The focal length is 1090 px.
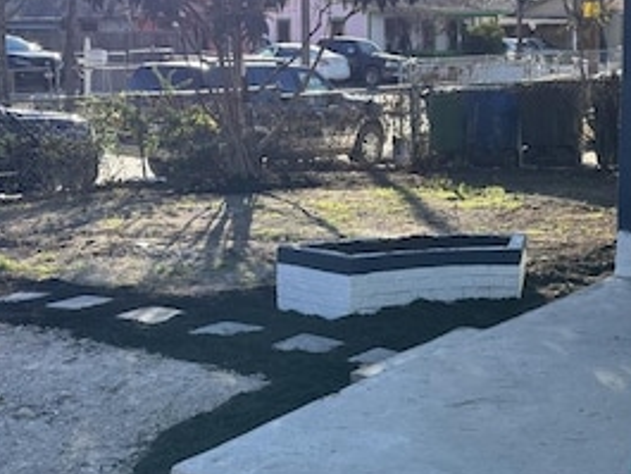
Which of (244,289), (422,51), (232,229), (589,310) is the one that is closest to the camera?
(589,310)

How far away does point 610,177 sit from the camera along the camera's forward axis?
13.1 meters

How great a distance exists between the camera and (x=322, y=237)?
9585mm

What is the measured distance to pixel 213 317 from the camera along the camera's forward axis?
21.8 feet

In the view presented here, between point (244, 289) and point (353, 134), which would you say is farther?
point (353, 134)

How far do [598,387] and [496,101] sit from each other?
10.2 meters

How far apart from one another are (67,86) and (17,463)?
2408cm

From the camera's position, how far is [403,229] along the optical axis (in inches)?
380

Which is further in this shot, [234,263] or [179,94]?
[179,94]

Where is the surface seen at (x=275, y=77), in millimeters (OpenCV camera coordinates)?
(-736, -2926, 19963)

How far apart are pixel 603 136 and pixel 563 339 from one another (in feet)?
29.4

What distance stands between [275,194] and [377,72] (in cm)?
2271

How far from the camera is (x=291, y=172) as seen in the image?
14.0 metres

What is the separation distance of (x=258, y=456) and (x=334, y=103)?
1149cm

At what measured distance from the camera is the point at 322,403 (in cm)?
423

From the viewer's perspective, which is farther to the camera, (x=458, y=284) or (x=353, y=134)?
(x=353, y=134)

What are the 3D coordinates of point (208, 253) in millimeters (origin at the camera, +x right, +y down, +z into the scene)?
(-863, 131, 8874)

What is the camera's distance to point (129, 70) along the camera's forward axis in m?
26.4

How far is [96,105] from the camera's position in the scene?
1387cm

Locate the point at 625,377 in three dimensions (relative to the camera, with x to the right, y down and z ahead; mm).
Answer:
(1277, 578, 4493)

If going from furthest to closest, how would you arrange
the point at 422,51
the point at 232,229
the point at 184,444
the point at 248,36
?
the point at 422,51 > the point at 248,36 > the point at 232,229 > the point at 184,444

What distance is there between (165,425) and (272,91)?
1063 centimetres

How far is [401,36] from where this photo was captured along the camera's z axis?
55.3 meters
